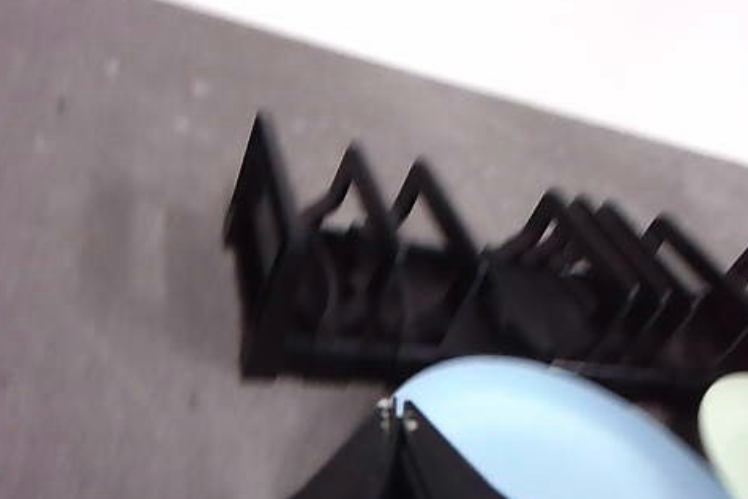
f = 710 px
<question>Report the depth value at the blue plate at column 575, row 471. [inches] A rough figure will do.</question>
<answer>Measured from the camera, the blue plate at column 575, row 471 is 14 inches away.</answer>
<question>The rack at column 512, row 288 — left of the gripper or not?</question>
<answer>no</answer>
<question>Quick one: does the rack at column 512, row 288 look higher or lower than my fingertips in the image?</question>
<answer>The rack at column 512, row 288 is higher in the image.</answer>
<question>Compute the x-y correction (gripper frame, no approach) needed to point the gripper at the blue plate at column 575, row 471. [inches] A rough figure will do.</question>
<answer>In the gripper frame, pointing the fingers straight at the blue plate at column 575, row 471 calls for a shift of 3 inches right and 6 inches down.</answer>
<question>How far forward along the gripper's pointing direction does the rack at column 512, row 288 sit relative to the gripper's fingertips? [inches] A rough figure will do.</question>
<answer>In the pointing direction, the distance still to close between the jaws and the rack at column 512, row 288 is 12 inches.</answer>
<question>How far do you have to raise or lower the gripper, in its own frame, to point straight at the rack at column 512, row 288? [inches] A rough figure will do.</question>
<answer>The up/down offset of the rack at column 512, row 288 from the tool axis, in the tool frame, is 4 inches down.</answer>
